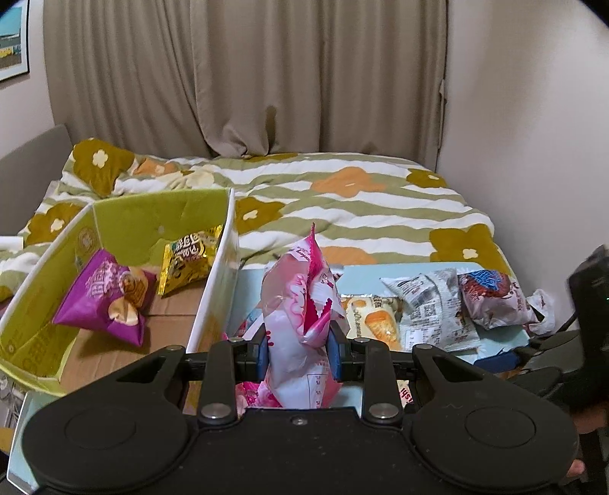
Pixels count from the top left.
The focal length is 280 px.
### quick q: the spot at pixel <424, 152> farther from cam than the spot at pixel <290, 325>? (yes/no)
yes

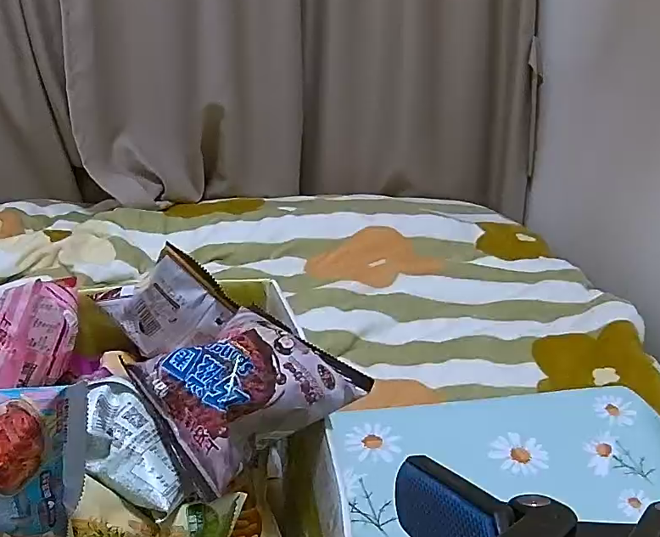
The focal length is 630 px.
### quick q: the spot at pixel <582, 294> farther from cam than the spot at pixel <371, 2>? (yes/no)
no

